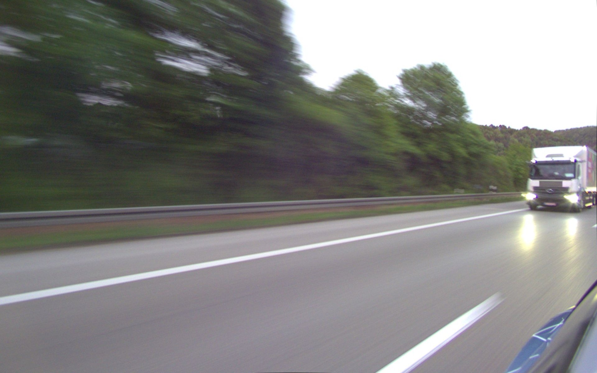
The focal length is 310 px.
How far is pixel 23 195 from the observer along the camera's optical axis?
30.7 feet

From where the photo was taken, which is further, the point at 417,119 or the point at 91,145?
the point at 417,119

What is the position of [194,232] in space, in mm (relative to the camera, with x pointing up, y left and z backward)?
(-1339, 2832, -8754)

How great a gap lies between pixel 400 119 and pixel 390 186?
29.4 feet

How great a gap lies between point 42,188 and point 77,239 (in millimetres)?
3750

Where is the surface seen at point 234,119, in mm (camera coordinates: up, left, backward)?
(2745, 2674, -13776)

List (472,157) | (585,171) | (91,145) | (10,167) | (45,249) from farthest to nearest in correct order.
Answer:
(472,157)
(585,171)
(91,145)
(10,167)
(45,249)

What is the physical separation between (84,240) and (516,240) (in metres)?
11.0

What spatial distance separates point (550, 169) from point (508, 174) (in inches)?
1023

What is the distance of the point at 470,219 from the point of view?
1270cm

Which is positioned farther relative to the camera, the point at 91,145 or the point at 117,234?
the point at 91,145

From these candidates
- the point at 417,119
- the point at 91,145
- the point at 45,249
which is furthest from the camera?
the point at 417,119

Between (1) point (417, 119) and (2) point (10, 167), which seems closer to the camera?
(2) point (10, 167)

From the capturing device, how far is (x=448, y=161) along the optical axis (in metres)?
28.7

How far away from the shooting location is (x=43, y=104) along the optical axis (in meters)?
11.1

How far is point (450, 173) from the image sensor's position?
2869 cm

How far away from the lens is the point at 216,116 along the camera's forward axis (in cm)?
1428

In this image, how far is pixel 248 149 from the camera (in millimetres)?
15635

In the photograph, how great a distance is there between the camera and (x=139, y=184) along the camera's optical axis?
468 inches

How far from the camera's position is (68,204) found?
10.2 metres

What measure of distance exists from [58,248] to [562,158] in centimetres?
2311

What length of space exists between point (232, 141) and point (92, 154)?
5.90 m

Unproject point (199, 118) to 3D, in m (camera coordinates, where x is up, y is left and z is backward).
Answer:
(3.07, 4.74, -15.41)
